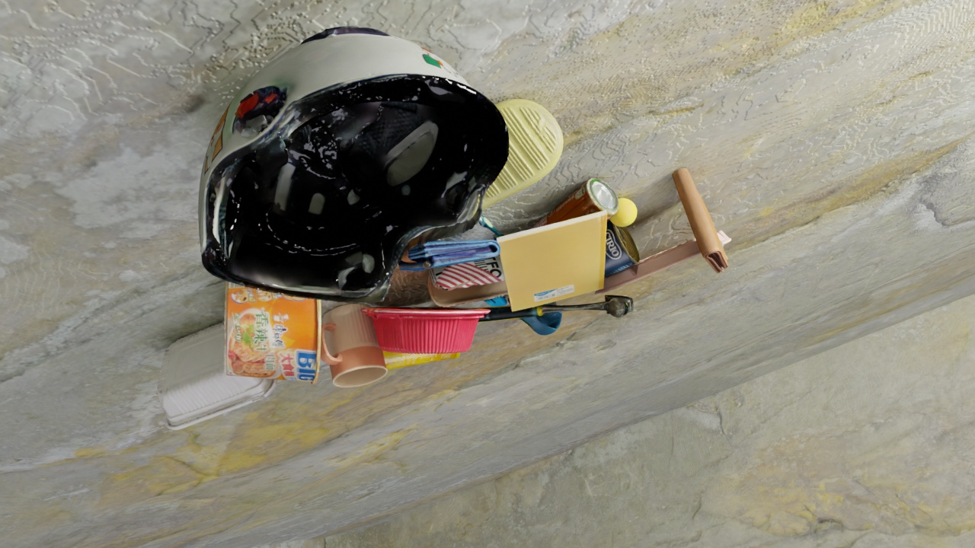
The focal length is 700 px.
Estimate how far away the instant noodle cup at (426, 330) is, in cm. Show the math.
Edge pixels: (363, 310), (489, 311)
Actual size ≈ 18.7 cm
Size in the image = √((489 − 363)² + (311 − 310)²) = 126 px
Depth = focal length × actual size ÷ size in the image = 700 × 18.7 ÷ 126 = 103.9 cm
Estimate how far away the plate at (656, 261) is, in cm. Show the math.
Edge pixels: (599, 291), (730, 237)
Actual size ≈ 22.9 cm
Size in the image = √((730 − 599)² + (291 − 237)²) = 142 px
Depth = focal length × actual size ÷ size in the image = 700 × 22.9 ÷ 142 = 112.9 cm
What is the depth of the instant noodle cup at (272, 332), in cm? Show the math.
Edge pixels: (272, 292), (272, 379)
Actual size ≈ 11.1 cm
Size in the image = 379 − 292 = 87 px
Depth = focal length × actual size ÷ size in the image = 700 × 11.1 ÷ 87 = 89.3 cm
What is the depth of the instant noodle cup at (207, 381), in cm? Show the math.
Edge pixels: (166, 420), (275, 381)
Actual size ≈ 16.1 cm
Size in the image = √((275 − 166)² + (420 − 381)²) = 116 px
Depth = focal length × actual size ÷ size in the image = 700 × 16.1 ÷ 116 = 97.2 cm
